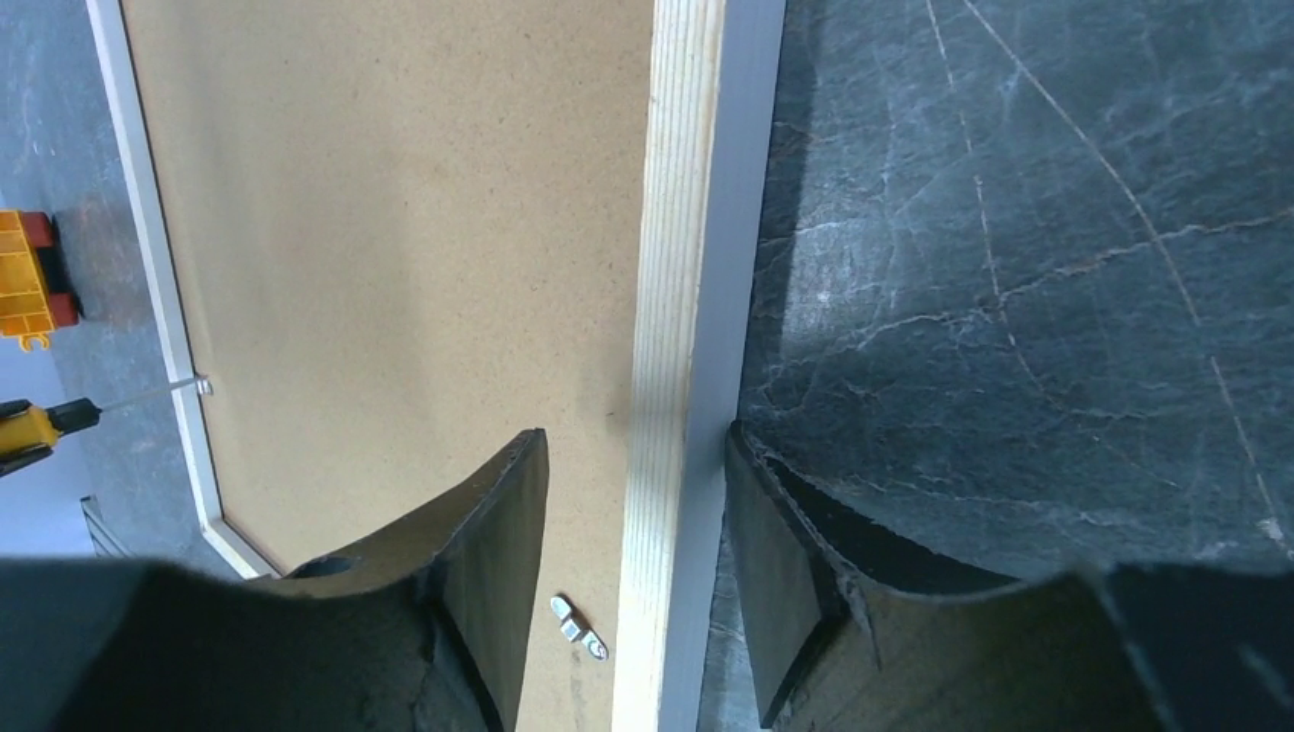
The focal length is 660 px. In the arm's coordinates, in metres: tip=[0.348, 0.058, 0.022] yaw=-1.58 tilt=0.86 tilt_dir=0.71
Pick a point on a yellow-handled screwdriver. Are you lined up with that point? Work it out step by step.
Yellow-handled screwdriver: at (34, 427)
Spot straight below the gripper: (636, 442)
Offset right in the image: about -0.273 m
Offset up in the image: about -0.042 m (measured in the arm's xy plane; from this camera angle, the point appears above the landing spot)
Image right, in the arm's axes = (cos(yaw), sin(yaw)) = (cos(-1.58), sin(-1.58)) = (-0.009, -1.000)
Image up, in the arm's axes = (-sin(yaw), cos(yaw)) = (1.000, -0.009)
Move = offset right * image right + offset up * image up = -0.273 * (-0.009, -1.000) + (-0.042) * (1.000, -0.009) = (-0.040, 0.273) m
Target = tip + move = (0.348, 0.058) + (-0.040, 0.273) = (0.308, 0.331) m
Length of the move = sqrt((-0.040)^2 + 0.273^2) = 0.276 m
Lined up (within 0.02 m)? 0.276 >= 0.02, so no
